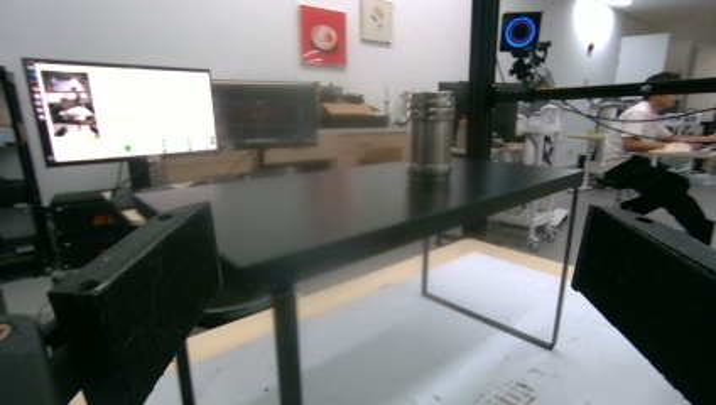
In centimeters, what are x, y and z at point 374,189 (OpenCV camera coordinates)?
(1.2, -1.1, 30.1)

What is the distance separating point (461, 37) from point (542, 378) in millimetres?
4457

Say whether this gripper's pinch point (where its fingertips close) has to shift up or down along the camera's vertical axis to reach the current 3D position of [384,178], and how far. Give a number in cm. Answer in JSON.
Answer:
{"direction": "up", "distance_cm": 3.2}

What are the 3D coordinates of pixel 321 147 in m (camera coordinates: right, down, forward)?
(-0.289, -0.437, 2.868)

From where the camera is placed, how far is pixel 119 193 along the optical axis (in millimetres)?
1444

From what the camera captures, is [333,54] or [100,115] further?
[333,54]

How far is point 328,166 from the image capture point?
9.606 feet

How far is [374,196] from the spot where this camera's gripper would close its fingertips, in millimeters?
163

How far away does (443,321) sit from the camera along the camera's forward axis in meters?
0.506

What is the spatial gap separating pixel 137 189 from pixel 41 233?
1.351 metres

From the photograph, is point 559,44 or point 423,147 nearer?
point 423,147

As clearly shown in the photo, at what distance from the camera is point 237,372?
0.405 meters

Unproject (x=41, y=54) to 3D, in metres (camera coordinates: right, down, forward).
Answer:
(-1.925, -0.903, 2.210)

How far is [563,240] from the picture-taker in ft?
9.100

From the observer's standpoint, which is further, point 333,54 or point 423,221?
point 333,54

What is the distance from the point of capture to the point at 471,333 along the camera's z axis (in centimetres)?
47.6

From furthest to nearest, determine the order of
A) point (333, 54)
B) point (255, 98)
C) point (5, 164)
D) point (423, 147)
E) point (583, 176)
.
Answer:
1. point (333, 54)
2. point (5, 164)
3. point (255, 98)
4. point (583, 176)
5. point (423, 147)

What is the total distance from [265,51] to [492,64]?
2.141 meters

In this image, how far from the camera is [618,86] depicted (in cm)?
109.5

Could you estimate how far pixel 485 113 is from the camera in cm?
148.5

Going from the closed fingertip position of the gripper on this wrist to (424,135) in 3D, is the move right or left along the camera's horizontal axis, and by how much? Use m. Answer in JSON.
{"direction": "right", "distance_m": 0.048}

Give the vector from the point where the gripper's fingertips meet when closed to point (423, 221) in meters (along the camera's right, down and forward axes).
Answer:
(0.029, 0.004, 0.106)

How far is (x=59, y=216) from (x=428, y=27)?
3627 millimetres

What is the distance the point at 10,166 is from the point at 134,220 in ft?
6.362

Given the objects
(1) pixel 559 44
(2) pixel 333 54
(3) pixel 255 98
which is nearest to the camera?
(3) pixel 255 98

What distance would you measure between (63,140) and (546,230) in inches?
115.28

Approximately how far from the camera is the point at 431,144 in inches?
12.56
